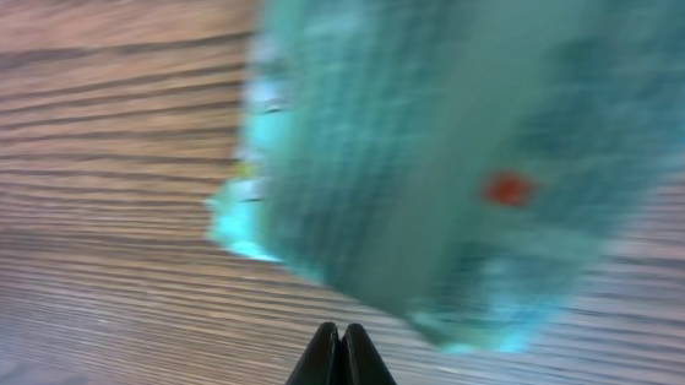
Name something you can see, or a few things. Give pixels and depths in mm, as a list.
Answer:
- teal snack packet (466, 164): 85 mm

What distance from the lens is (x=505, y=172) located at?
83 mm

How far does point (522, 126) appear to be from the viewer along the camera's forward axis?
0.257ft

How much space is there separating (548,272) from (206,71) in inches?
3.64

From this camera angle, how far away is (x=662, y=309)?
0.289 ft

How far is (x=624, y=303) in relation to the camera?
90mm

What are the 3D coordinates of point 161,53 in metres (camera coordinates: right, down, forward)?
(-0.044, -0.034, 0.096)

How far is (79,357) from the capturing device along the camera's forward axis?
0.19 m

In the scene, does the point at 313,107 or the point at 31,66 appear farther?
the point at 31,66

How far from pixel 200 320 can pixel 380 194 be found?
0.09 metres

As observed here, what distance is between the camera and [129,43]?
9.8 centimetres

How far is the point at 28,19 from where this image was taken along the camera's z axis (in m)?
0.10

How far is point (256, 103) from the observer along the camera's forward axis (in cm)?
9.3

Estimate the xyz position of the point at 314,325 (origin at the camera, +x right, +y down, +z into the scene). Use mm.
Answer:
(-9, 43, 126)

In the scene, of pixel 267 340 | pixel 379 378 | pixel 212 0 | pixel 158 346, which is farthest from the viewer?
pixel 158 346

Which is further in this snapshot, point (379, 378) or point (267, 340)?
point (267, 340)

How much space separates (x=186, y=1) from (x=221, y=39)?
11mm

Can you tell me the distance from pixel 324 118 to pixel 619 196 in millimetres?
63
